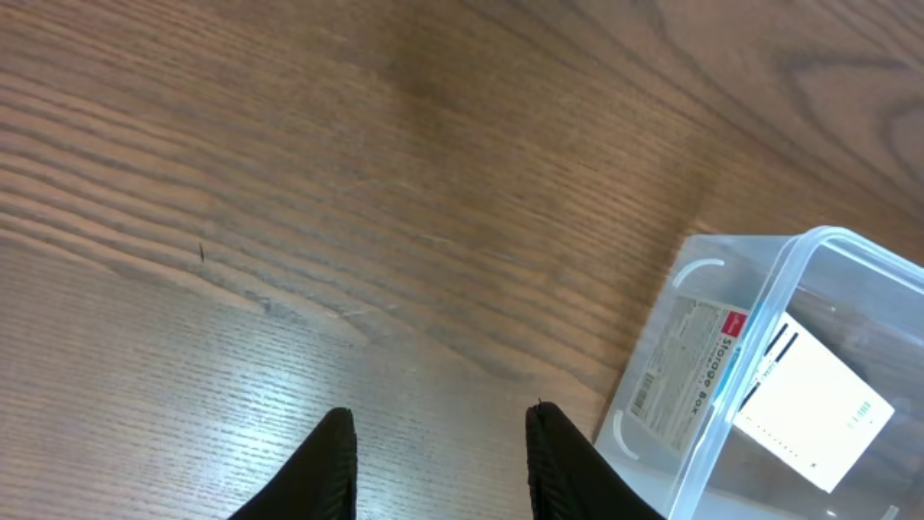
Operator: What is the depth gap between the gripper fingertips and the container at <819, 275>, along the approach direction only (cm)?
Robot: Ignoring sideways offset, the container at <819, 275> is ahead of the fingertips along the gripper's pointing direction by 22.4 centimetres.
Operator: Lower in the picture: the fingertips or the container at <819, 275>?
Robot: In the picture, the fingertips appear lower than the container at <819, 275>.
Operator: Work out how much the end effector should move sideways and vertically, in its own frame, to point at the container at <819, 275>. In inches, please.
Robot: The alignment correction needed for the container at <819, 275> in the gripper's frame is 10.0 inches to the right and 3.3 inches down.
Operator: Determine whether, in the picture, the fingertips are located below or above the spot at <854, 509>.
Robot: In the picture, the fingertips are above the spot at <854, 509>.
